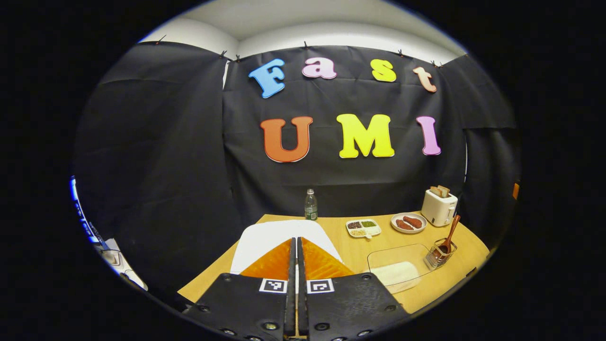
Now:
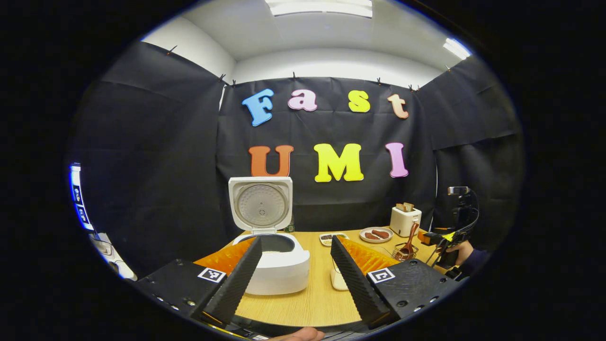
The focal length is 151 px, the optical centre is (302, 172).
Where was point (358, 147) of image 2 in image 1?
[386, 118]
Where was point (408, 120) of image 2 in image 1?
[436, 94]
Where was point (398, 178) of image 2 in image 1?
[431, 157]
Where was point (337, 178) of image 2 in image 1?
[365, 153]
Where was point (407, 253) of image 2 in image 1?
[445, 252]
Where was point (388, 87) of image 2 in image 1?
[412, 60]
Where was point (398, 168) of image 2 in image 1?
[431, 145]
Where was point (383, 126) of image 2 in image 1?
[411, 98]
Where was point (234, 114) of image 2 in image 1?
[241, 89]
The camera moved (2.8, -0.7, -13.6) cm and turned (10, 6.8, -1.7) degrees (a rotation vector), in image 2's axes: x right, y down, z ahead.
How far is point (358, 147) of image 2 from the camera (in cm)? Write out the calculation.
Same point in image 1: (386, 118)
Lens distortion: too large to triangulate
Estimated depth ≈ 96.4 cm
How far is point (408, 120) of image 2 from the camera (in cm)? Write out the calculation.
Same point in image 1: (436, 94)
Lens distortion: too large to triangulate
Estimated depth ≈ 90.0 cm
